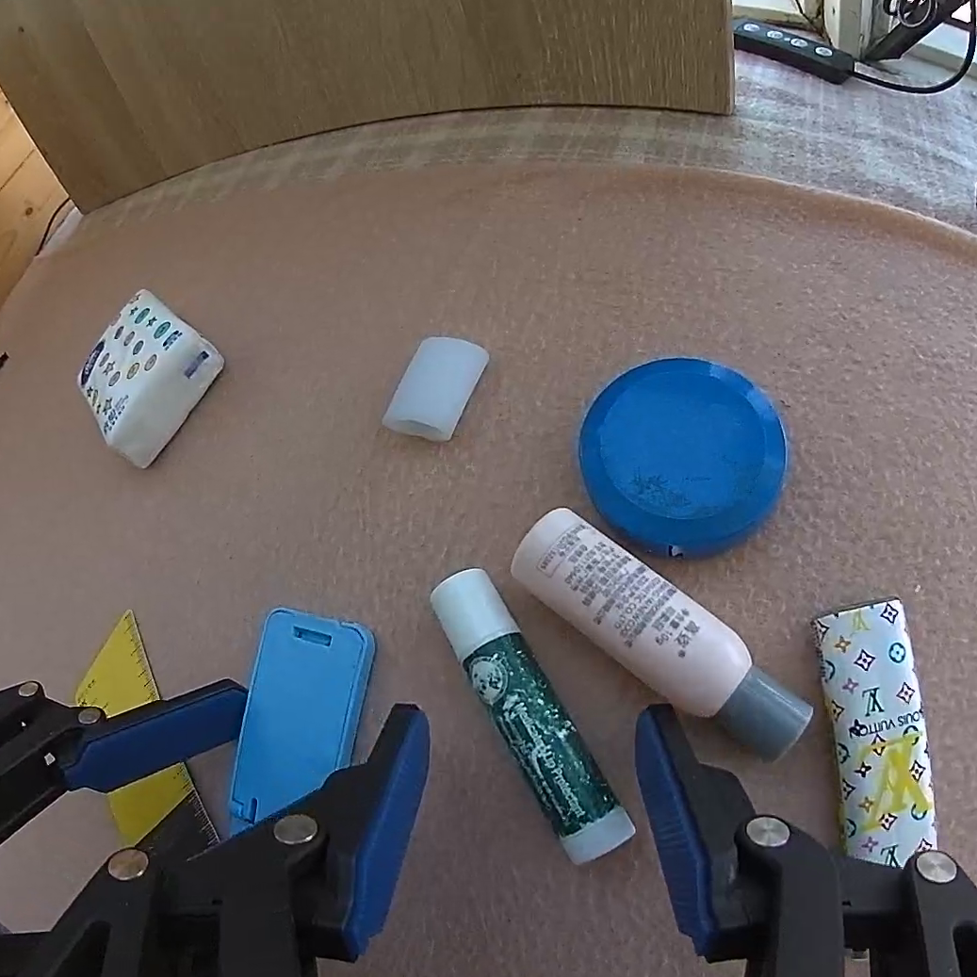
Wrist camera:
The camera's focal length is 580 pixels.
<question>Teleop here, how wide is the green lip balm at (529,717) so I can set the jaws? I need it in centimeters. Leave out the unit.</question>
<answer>1.4</answer>
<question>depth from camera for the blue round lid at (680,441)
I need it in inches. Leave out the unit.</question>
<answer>5.1</answer>
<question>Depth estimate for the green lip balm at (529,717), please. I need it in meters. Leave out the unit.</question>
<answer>0.119</answer>
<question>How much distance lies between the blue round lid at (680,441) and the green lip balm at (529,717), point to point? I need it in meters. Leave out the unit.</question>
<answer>0.071</answer>
